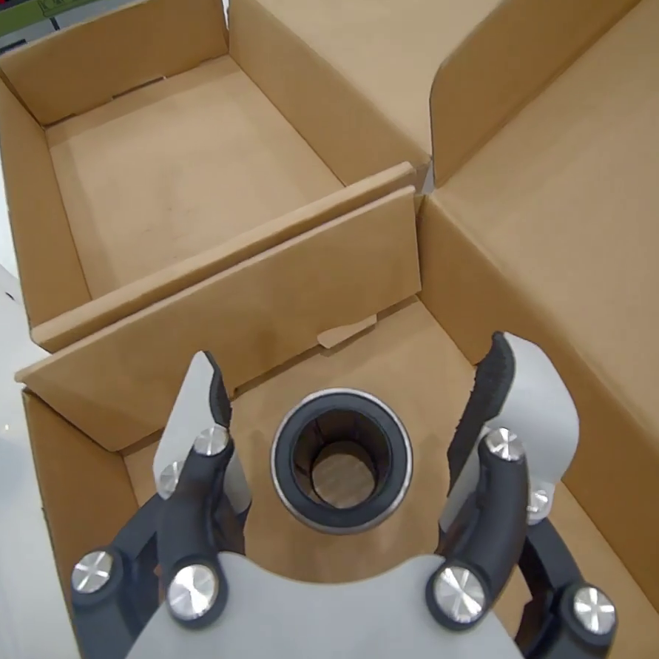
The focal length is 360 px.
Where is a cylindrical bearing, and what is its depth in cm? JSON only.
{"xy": [349, 428], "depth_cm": 15.1}
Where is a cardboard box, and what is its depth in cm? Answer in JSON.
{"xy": [151, 165], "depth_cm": 28.9}
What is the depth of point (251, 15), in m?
0.287
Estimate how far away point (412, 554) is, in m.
0.167
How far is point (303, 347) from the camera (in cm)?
20.3
